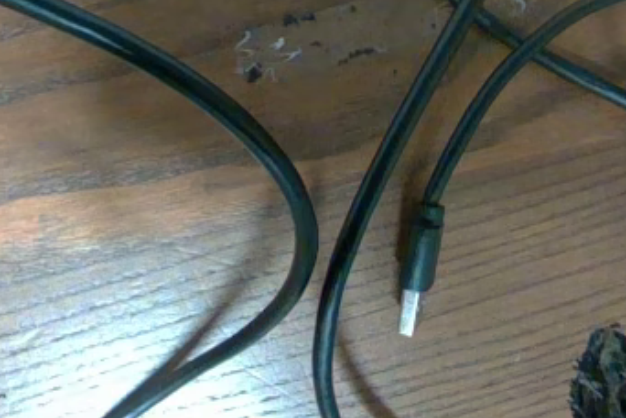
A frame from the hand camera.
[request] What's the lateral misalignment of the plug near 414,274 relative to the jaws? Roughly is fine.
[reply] Right 4 cm.
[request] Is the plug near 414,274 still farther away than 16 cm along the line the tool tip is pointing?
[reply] Nope.
